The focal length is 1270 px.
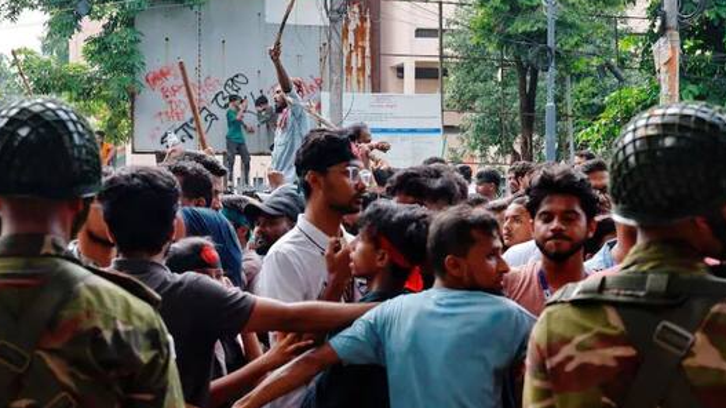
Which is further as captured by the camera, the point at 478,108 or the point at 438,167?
the point at 478,108

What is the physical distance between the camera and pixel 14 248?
2839 millimetres

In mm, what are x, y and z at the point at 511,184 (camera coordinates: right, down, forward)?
(1419, -191, 12123)

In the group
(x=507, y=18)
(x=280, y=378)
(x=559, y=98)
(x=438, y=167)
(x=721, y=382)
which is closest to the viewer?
(x=721, y=382)

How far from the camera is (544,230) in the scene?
16.7ft

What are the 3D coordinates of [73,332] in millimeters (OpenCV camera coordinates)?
(-628, 280, 2752)

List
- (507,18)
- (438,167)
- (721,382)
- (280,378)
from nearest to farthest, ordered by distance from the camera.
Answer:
(721,382)
(280,378)
(438,167)
(507,18)

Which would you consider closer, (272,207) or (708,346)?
(708,346)

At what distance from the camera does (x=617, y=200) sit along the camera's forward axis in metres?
2.81

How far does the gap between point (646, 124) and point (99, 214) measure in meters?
2.28

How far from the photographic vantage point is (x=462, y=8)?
41.2 metres

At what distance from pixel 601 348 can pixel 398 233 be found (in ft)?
5.92

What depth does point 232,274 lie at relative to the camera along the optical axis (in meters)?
6.01

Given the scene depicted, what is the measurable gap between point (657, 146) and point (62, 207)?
1.34m

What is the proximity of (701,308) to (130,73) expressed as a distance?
27.3 metres

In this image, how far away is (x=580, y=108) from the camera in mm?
32787

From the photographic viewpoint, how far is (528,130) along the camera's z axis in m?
30.1

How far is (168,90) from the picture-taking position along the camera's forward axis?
96.4 feet

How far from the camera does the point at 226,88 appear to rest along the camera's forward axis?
29.9m

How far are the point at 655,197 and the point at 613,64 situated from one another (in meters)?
26.9

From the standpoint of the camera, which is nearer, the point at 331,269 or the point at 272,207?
the point at 331,269

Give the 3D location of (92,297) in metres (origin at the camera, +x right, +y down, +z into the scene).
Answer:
(-0.60, 0.21, 2.80)

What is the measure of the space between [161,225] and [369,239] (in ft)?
2.86
